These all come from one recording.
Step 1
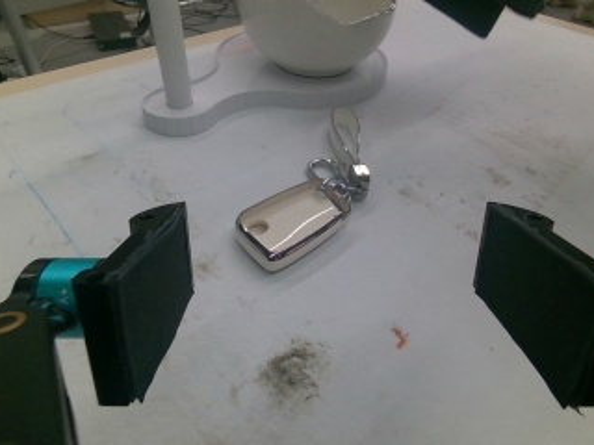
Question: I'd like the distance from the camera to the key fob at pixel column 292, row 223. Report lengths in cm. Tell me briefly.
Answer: 23.3 cm.

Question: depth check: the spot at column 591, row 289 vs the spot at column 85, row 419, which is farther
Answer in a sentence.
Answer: The spot at column 85, row 419 is the farther one.

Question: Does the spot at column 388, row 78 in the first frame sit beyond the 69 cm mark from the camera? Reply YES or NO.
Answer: NO

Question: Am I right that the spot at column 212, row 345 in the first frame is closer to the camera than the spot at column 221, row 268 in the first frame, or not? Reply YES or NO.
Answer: YES

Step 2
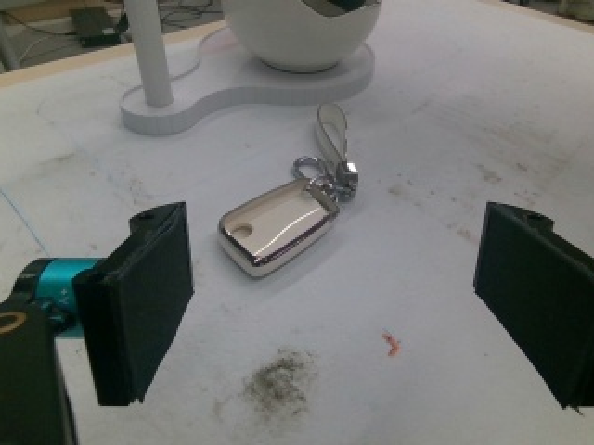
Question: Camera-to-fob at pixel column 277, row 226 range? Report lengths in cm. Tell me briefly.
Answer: 22.2 cm from the camera.

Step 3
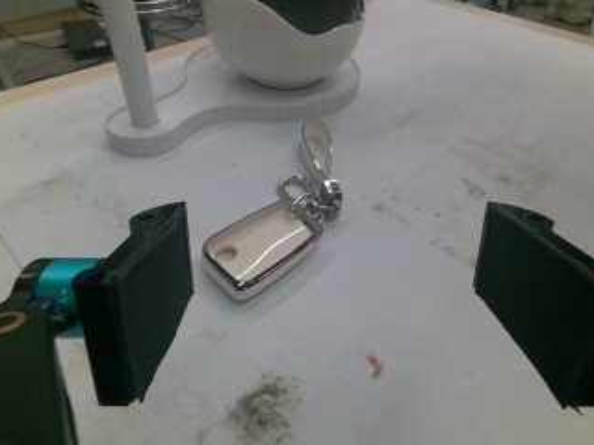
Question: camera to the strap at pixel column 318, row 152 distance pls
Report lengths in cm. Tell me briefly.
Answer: About 29.2 cm.

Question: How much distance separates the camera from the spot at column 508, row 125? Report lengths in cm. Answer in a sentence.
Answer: That's 36.0 cm.

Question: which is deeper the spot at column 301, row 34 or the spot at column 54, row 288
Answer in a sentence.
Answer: I think the spot at column 301, row 34.

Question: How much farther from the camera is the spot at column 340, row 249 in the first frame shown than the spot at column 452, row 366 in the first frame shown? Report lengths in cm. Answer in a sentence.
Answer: The spot at column 340, row 249 in the first frame shown is farther by 5.0 cm.

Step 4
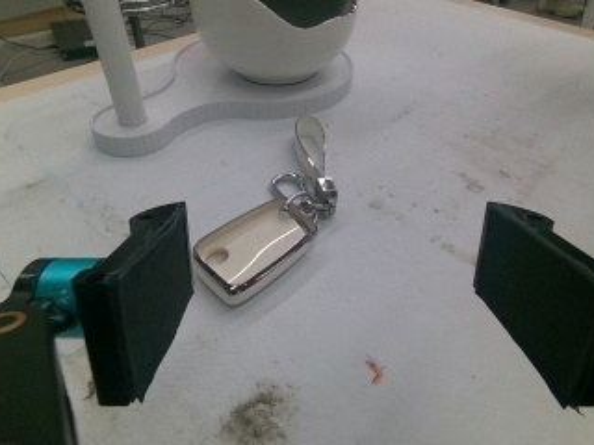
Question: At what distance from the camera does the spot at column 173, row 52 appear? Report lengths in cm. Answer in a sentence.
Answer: That's 40.9 cm.

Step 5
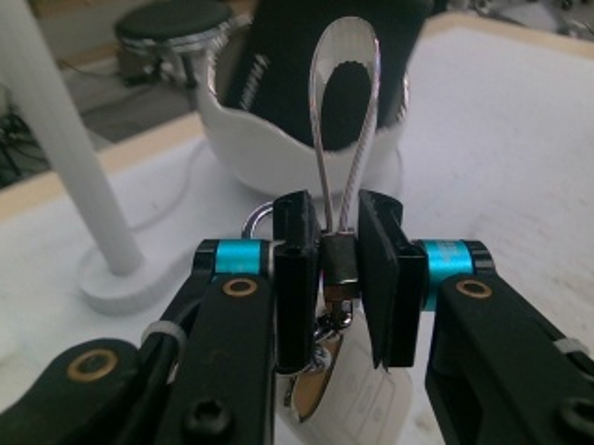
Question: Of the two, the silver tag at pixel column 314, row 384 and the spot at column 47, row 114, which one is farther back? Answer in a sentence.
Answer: The spot at column 47, row 114 is the more distant one.

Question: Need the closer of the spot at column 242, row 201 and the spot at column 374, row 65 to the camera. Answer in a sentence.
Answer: Pretty sure it's the spot at column 374, row 65.

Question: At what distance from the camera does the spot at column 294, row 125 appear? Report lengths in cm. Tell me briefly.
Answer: Depth: 24.6 cm.

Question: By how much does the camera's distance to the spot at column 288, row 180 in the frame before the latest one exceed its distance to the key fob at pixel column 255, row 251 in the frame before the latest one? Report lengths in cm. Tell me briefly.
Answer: Approximately 6.3 cm.

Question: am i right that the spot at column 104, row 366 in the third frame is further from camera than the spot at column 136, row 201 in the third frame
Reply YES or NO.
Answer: NO

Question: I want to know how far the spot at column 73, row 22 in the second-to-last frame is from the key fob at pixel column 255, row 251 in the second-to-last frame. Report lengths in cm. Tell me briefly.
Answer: Roughly 252.3 cm.

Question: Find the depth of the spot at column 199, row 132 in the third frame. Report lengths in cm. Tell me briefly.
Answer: Roughly 32.6 cm from the viewpoint.

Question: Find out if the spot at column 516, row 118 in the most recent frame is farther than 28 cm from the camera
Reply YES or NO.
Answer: YES

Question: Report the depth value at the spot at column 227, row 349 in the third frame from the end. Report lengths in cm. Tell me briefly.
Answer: Close to 19.2 cm.

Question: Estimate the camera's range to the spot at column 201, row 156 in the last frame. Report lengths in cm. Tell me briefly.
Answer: Maybe 33.5 cm.

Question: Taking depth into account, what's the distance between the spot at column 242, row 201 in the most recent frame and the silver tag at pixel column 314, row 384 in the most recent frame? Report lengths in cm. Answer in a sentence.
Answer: The distance is about 20.5 cm.

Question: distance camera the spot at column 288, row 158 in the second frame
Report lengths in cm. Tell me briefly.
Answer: Approximately 28.9 cm.

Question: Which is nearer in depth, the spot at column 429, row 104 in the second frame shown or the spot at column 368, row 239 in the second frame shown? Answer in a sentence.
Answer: I'd say the spot at column 368, row 239 in the second frame shown.

